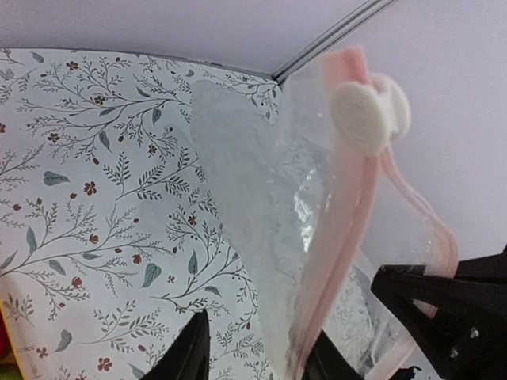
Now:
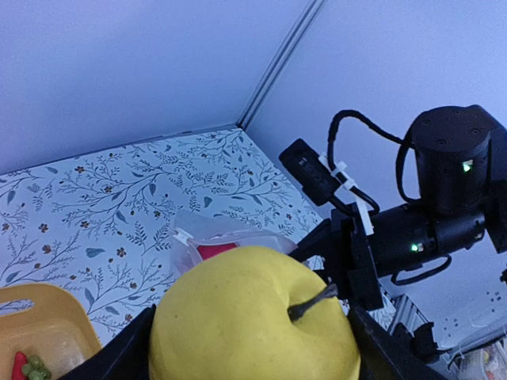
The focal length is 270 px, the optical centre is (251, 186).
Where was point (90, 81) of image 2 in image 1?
out of view
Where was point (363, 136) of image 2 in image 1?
[411, 141]
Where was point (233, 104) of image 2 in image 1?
[278, 51]
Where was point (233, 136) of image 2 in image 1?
[266, 87]
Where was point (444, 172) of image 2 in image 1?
moved
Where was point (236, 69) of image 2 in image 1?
[299, 13]
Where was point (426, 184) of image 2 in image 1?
moved
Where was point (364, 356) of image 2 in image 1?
on the gripper
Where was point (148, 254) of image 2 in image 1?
[125, 200]
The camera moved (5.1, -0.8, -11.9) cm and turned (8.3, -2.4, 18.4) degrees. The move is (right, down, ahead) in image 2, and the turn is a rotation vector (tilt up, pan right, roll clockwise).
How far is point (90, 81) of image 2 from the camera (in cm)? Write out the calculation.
Same point in image 1: out of view, so can't triangulate
Estimated depth ≈ 39.0 cm
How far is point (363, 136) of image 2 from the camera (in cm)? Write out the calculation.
Same point in image 1: (411, 141)
Lens distortion: too large to triangulate
Estimated depth ≈ 63.7 cm
